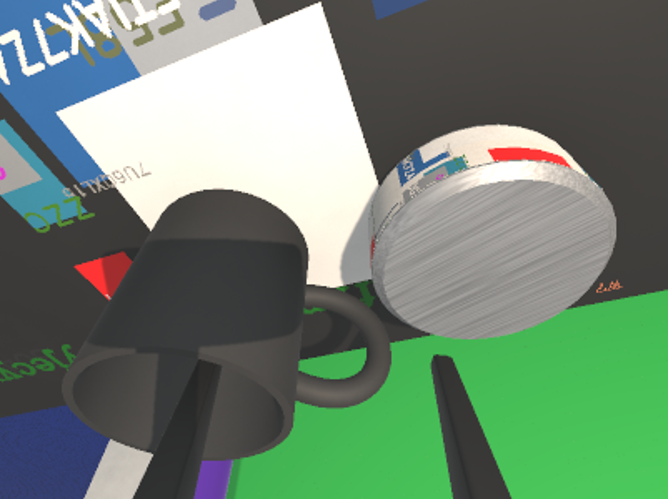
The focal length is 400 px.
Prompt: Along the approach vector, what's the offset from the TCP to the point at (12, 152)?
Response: Approx. 0.061 m

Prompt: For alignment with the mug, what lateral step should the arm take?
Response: Left: 0.031 m

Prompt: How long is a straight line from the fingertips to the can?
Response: Approx. 0.069 m

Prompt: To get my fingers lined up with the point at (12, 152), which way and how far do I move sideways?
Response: Left: 0.124 m

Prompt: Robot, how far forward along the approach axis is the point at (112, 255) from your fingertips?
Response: Approx. 0.059 m

